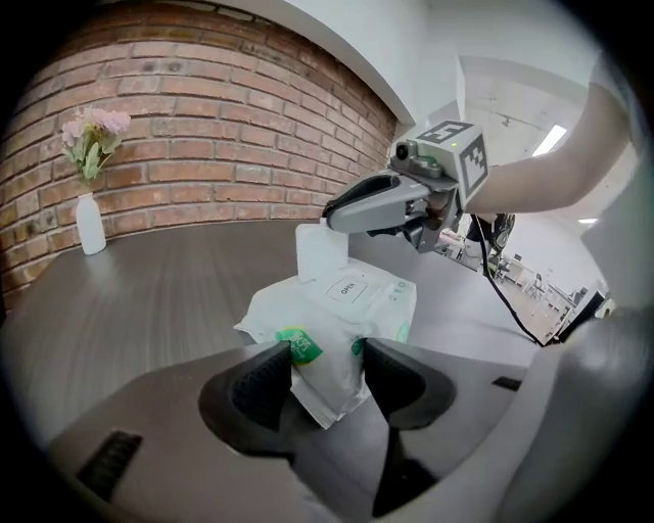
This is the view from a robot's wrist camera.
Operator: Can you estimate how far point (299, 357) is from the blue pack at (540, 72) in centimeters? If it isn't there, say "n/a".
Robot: n/a
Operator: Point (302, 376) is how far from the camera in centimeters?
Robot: about 8.6 centimetres
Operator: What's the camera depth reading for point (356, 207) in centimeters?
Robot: about 13.1 centimetres
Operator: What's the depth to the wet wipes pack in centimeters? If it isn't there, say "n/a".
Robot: about 11.5 centimetres
